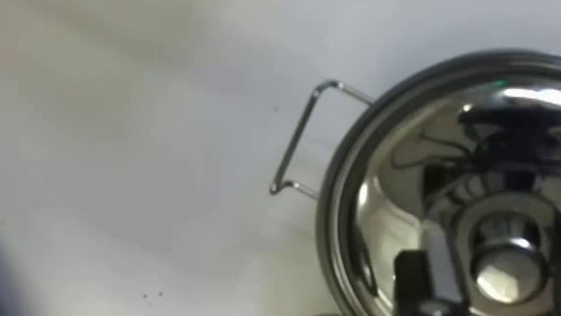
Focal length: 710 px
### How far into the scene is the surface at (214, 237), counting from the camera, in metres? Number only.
0.241

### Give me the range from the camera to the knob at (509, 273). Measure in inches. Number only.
6.9

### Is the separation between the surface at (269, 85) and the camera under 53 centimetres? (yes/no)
Yes

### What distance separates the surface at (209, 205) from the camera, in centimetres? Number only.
23.8

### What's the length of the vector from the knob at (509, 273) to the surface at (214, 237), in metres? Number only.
0.104

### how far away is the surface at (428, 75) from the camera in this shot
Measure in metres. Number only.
0.183

